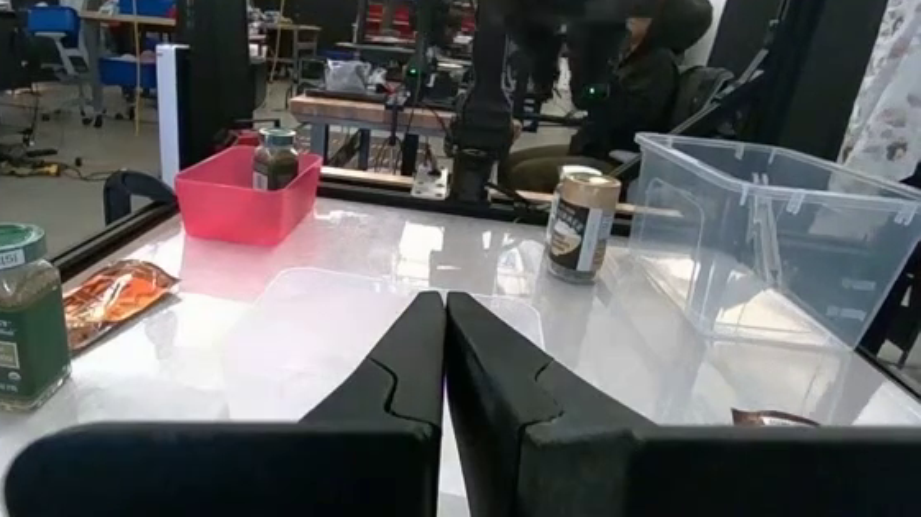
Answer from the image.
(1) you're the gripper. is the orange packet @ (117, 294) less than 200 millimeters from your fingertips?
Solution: No
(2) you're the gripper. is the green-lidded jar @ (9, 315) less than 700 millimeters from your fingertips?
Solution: Yes
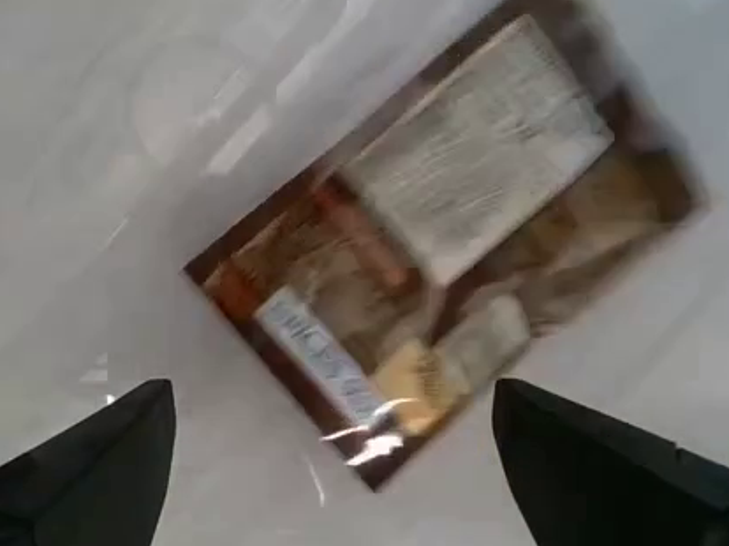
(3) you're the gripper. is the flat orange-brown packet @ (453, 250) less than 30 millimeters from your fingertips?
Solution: No
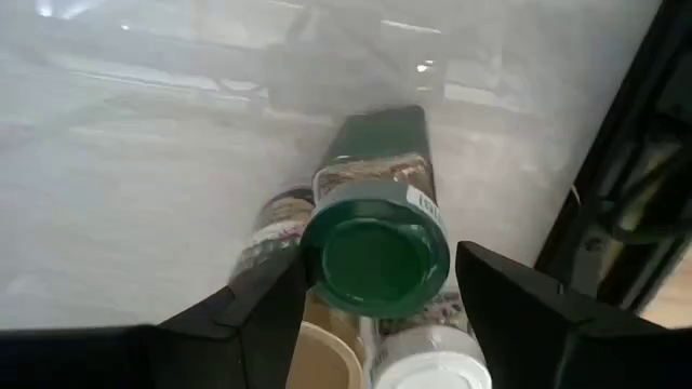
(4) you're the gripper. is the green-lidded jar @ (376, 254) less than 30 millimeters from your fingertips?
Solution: Yes
